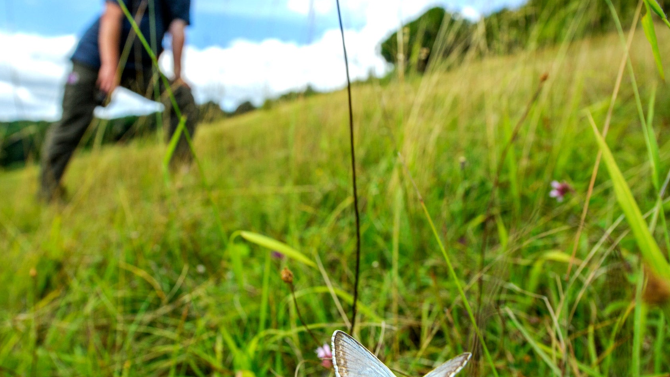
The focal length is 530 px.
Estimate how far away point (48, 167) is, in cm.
286.3
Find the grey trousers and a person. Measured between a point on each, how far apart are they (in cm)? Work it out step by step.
Grey trousers: at (83, 115), depth ~ 288.1 cm
Person: at (129, 53), depth ~ 299.7 cm
Offset across the image ~ 42.6 cm
Depth offset = 299.7 - 288.1 = 11.6 cm
Total distance = sqrt(offset across the image**2 + depth offset**2) = sqrt(42.6**2 + 11.6**2) = 44.2 cm
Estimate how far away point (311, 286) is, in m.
1.430
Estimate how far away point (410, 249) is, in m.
1.481
